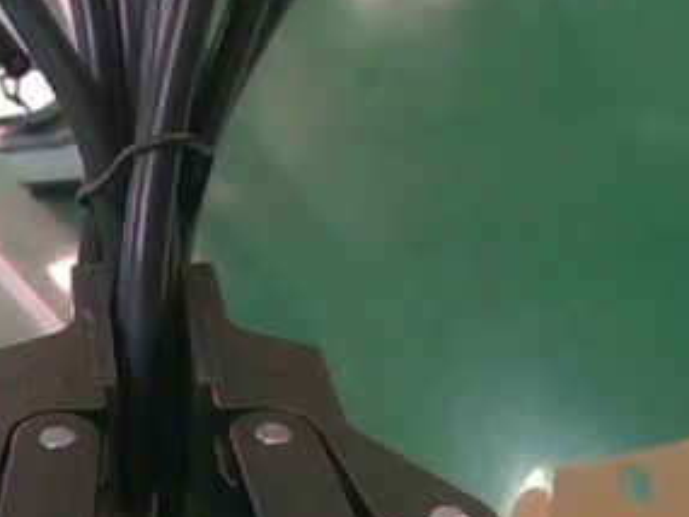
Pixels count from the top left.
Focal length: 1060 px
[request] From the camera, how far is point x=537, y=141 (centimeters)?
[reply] It's roughly 195.0 centimeters from the lens.
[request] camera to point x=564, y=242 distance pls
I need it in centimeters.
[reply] Roughly 176.4 centimeters from the viewpoint.
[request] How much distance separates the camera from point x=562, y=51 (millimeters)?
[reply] Looks like 2084 millimeters.
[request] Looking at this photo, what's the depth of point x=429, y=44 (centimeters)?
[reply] Point x=429, y=44 sits about 227.1 centimeters away.
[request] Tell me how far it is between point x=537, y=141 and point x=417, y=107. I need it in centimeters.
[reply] ~29.1 centimeters
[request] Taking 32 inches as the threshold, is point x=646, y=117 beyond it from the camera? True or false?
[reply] true
